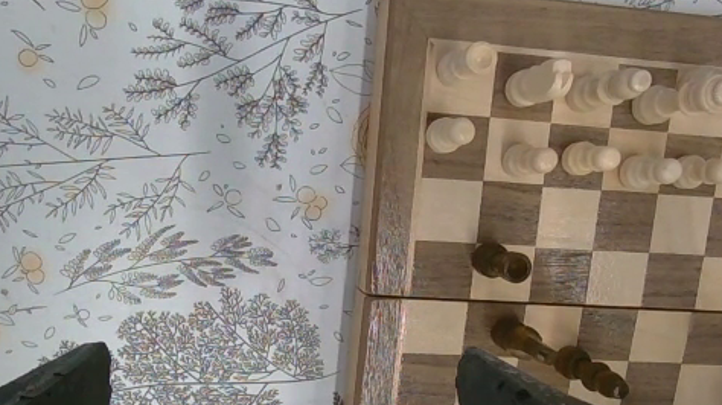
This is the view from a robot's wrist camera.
### If air were blown at the pale pawn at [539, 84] from the photo's middle outward, which way would the pale pawn be pushed, right or left? Format: JSON
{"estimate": "right"}

### If the pale pawn were pushed to the left in the image, would it end up nearer the photo's centre? Format: JSON
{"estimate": "yes"}

### Would you be wrong to say the board at [648, 279] is in neither the centre nor the left of the picture? Format: JSON
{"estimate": "no"}

### Is the part of the board at [648, 279] lost if only the right half of the frame is kept? Format: JSON
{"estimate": "no"}

